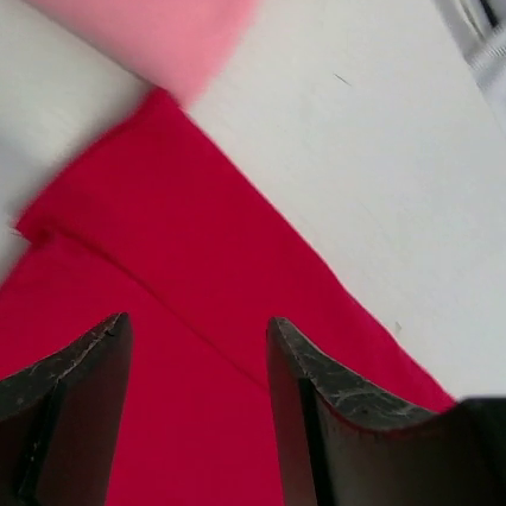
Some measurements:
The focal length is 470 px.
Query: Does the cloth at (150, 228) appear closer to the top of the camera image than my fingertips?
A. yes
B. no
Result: A.
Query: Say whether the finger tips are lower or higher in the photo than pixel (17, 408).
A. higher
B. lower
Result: A.
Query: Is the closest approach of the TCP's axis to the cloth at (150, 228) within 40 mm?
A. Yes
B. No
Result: B.
